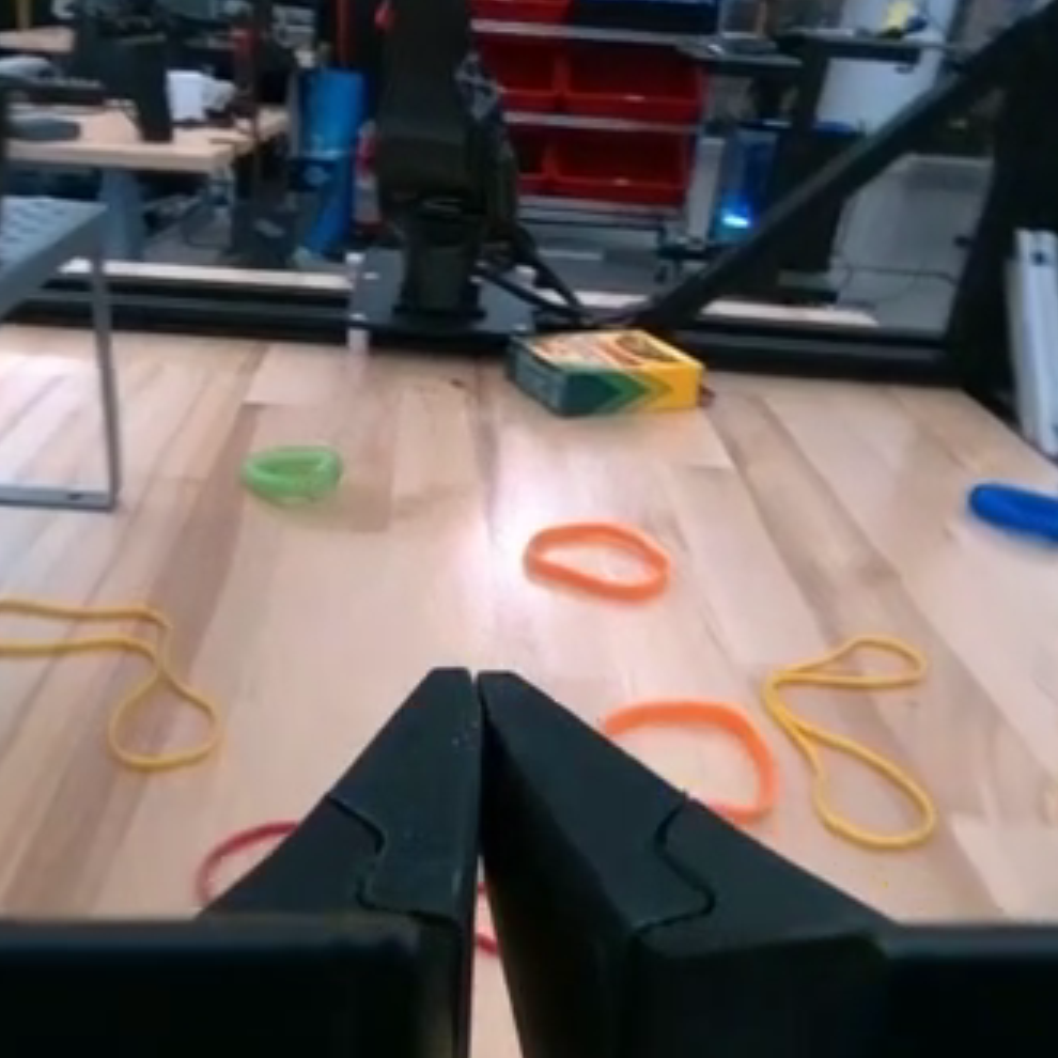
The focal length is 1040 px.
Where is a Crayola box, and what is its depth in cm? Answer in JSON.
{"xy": [591, 373], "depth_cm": 61.1}
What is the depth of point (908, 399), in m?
0.68
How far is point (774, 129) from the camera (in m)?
3.60
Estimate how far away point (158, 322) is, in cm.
71.9
